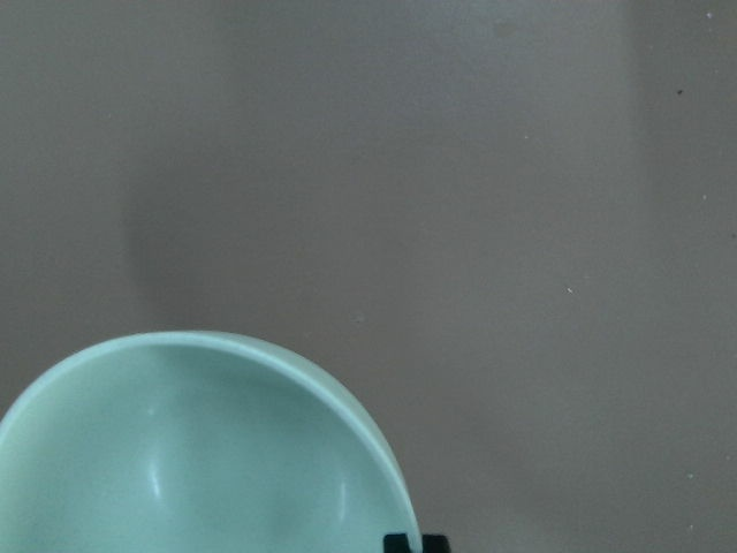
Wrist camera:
The range from the camera to point column 105, row 270 is 34.1cm.
The depth of point column 363, row 285 is 32.3cm.
Point column 299, row 482 sits 20.5cm from the camera.
From point column 379, row 395 to point column 363, row 285 it is 6.9cm.
Point column 299, row 482 and point column 650, row 50 sit about 28.9cm from each other.
